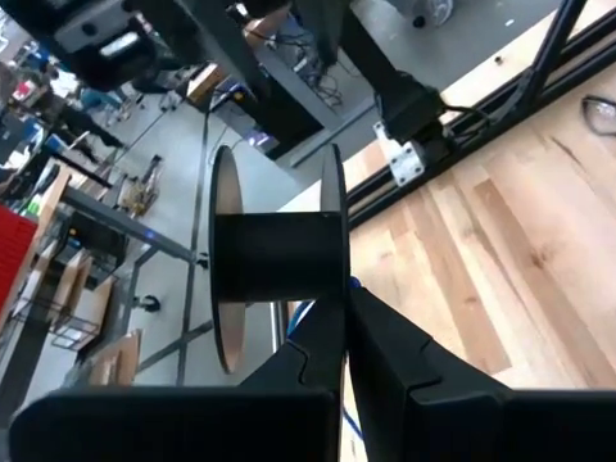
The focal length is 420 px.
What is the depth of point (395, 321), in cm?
8.2
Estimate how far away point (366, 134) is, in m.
2.181
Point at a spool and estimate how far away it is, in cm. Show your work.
Location: (279, 252)
Opposite edges: (209, 259), (348, 259)
Size in the image = 348 − 209 = 139 px
Real size ≈ 4.1 cm
Distance from the camera = focal length × real size / size in the image = 420 × 4.1 / 139 = 12.4 cm
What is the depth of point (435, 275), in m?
0.591
